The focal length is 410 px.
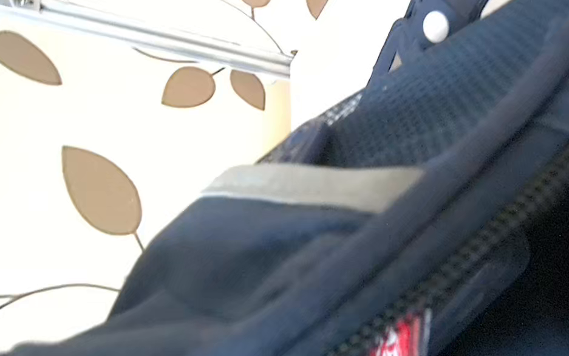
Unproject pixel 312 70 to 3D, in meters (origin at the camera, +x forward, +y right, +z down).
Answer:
(0.681, 0.051, -0.162)

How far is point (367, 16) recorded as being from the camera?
500 mm

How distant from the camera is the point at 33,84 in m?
0.761

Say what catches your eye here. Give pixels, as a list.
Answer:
- zip [445,284]

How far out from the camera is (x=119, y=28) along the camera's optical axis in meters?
0.791

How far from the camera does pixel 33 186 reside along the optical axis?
725 mm

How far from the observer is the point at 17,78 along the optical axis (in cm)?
75.7

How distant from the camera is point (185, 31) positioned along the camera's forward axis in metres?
0.812

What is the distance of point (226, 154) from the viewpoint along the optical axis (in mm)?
813

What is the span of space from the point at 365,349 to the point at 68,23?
0.814m

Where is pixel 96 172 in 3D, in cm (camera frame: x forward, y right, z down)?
(75.2, -27.2, -0.6)

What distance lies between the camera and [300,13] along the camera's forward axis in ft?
2.386
